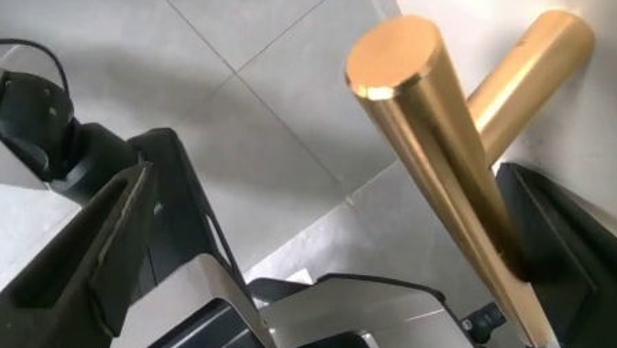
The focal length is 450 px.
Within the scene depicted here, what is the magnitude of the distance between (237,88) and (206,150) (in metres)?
0.12

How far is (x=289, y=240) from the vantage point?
93.8cm

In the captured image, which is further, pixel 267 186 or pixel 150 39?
pixel 267 186

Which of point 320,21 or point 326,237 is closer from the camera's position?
point 320,21

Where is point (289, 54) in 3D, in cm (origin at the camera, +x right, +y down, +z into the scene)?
(-2.8, -16.9, 64.3)

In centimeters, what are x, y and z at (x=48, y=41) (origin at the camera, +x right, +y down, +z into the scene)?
(-30.9, -15.7, 52.7)

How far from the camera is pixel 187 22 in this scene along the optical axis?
1.863 feet

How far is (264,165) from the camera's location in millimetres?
776

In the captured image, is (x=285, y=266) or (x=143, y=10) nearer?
(x=143, y=10)

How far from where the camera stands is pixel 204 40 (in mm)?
592

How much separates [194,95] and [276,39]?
140 mm

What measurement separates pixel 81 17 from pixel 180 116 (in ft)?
0.61

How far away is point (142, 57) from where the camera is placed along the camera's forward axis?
0.57 m

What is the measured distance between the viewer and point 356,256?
0.84 metres

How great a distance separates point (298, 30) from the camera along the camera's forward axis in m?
0.62

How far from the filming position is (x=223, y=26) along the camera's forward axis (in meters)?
0.58

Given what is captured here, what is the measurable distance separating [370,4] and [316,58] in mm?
103

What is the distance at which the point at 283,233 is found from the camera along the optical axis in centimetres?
91.8

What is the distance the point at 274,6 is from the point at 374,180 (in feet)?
1.38

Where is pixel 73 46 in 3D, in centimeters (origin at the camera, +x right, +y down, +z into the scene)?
(-28.4, -15.4, 53.7)

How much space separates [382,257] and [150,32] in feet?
1.74
